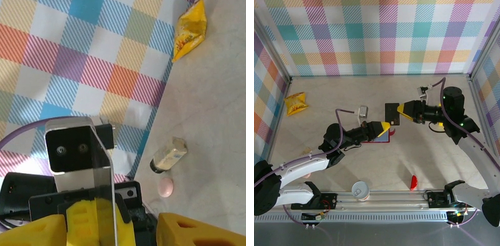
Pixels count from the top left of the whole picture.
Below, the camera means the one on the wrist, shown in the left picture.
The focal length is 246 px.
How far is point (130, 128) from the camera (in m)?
0.836
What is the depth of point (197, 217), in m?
0.502
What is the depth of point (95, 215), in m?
0.172
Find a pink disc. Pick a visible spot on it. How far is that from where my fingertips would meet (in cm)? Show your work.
Where the fingertips would meet: at (110, 227), depth ≈ 9.3 cm
Pink disc: at (165, 186), depth ≈ 60.5 cm
Forward = object depth - fingertip depth = 60.5 - 9.3 = 51.2 cm
Right of the fingertips ≈ 14.5 cm
Down from the fingertips ≈ 9.3 cm
Distance = sqrt(forward^2 + right^2 + down^2) = sqrt(51.2^2 + 14.5^2 + 9.3^2) = 54.0 cm
